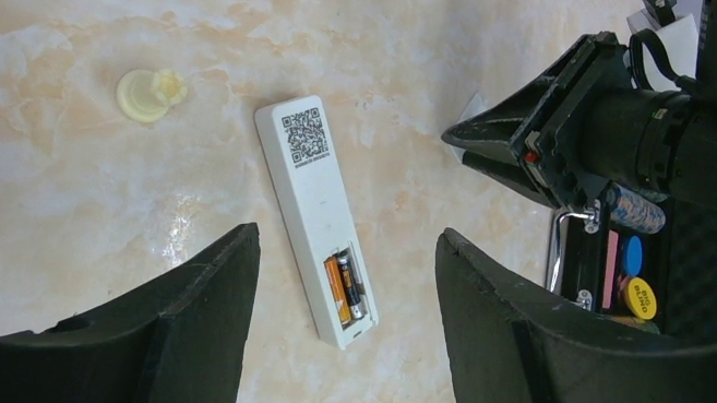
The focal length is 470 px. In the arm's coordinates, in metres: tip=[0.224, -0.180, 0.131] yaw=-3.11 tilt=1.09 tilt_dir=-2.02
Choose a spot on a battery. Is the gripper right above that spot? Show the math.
Battery: at (331, 265)
Spot straight below the gripper: (187, 223)
Gap right in the picture ≈ 0.078 m
Gap up in the picture ≈ -0.026 m
Picture right, in the arm's axes = (cos(yaw), sin(yaw)) = (cos(-3.11), sin(-3.11)) = (-1.000, -0.032)
Picture up, in the arm's axes = (-sin(yaw), cos(yaw)) = (0.032, -1.000)
Move = gap right × picture right + gap up × picture up = 0.078 × (-1.000, -0.032) + (-0.026) × (0.032, -1.000) = (-0.079, 0.024) m
Goal = tip + move = (0.224, -0.180) + (-0.079, 0.024) = (0.145, -0.156) m
Length of the move = √((-0.079)² + 0.024²) = 0.083 m
Lined up (within 0.02 m)? 0.083 ≥ 0.02, so no
